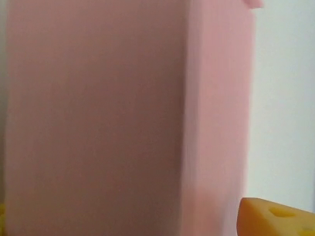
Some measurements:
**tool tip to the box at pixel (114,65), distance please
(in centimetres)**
Close to 5.4 centimetres.

